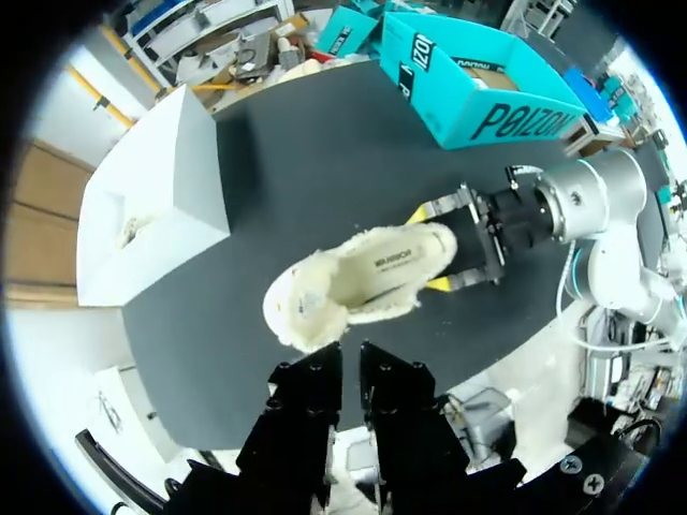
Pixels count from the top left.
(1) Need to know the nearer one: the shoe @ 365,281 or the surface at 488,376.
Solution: shoe @ 365,281
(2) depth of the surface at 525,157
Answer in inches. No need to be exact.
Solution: 13
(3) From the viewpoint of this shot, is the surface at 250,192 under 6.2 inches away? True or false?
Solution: False
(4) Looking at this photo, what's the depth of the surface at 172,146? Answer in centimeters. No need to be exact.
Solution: 20
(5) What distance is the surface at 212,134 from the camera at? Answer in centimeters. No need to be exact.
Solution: 34
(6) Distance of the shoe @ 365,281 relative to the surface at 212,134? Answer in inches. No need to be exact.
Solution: 16
